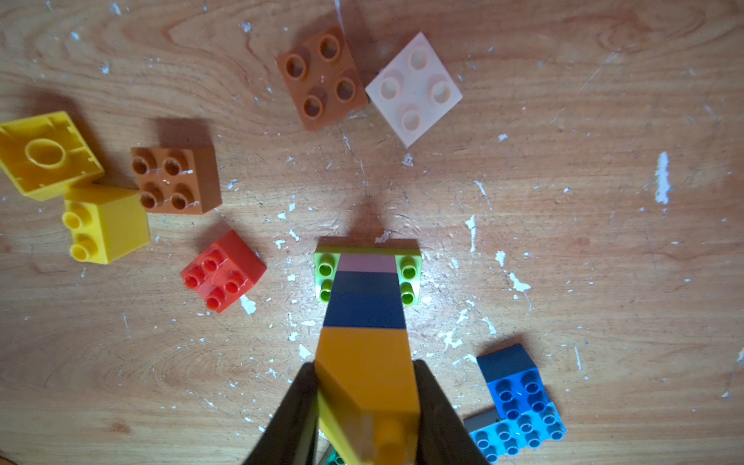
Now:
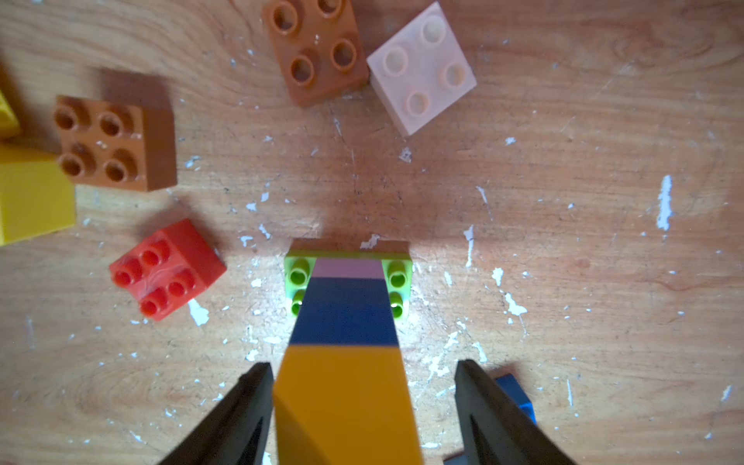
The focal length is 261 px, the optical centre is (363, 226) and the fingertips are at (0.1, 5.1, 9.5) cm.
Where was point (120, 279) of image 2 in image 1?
[190, 283]
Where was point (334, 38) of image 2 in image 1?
[336, 77]
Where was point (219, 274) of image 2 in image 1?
[261, 273]
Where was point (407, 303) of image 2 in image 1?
[418, 289]
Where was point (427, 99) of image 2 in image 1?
[419, 116]
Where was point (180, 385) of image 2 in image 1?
[239, 362]
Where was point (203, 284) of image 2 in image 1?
[250, 282]
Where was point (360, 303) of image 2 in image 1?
[376, 294]
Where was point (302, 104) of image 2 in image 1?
[315, 130]
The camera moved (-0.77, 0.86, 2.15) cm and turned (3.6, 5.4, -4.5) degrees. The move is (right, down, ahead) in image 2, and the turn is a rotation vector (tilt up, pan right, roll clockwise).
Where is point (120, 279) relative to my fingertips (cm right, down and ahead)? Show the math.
In image 1: (190, 283)
Lens distortion: small
With the camera's turn undone = (190, 283) rotated by (-3.6, -5.4, 4.5) degrees = (144, 289)
Shift in x = 144 - 120 = 24 px
Pixels from centre = 144 - 363 = -219 px
Depth = (focal length × move right - pixels from centre × move ahead) / shift = (261 × (-0.77) - (-219) × 2.15) / 24 = (-200.97 - (-470.85)) / 24 = 269.88 / 24 = 11.2 cm
Right of the camera ≈ -10.5 cm
Down from the camera ≈ 2.1 cm
Offset = (right, down, depth) - fingertips = (-10.5, 2.1, 11.2) - (0.1, 5.1, 9.5) = (-10.6, -3.0, 1.7) cm
Between the fingers? no
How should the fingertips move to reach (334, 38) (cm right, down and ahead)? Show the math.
In image 1: (336, 77)
Lens distortion: small
With the camera's turn undone = (336, 77) rotated by (-3.6, -5.4, 4.5) degrees = (323, 94)
Shift in y = 94 - 38 = 56 px
Pixels from centre = 94 - 226 = -132 px
Depth = (focal length × move down - pixels from centre × move ahead) / shift = (261 × 0.86 - (-132) × 2.15) / 56 = (224.46 - (-283.8)) / 56 = 508.26 / 56 = 9.1 cm
Right of the camera ≈ -1.0 cm
Down from the camera ≈ -6.1 cm
Offset = (right, down, depth) - fingertips = (-1.0, -6.1, 9.1) - (0.1, 5.1, 9.5) = (-1.1, -11.2, -0.4) cm
Between the fingers? no
